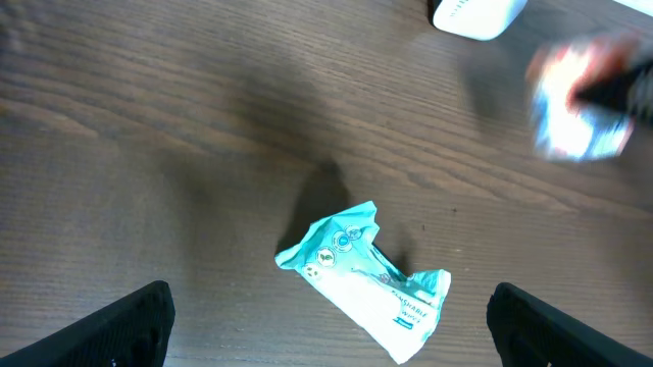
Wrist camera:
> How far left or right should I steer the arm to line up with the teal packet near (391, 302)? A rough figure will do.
right by 4 cm
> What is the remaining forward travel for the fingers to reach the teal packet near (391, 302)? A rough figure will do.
9 cm
